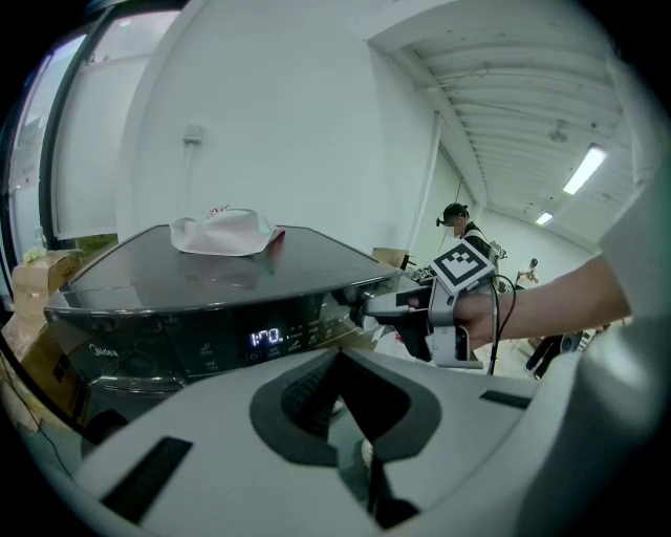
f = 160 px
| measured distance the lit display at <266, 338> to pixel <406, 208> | 165.5 centimetres. |
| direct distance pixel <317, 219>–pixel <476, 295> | 93.9 centimetres. |
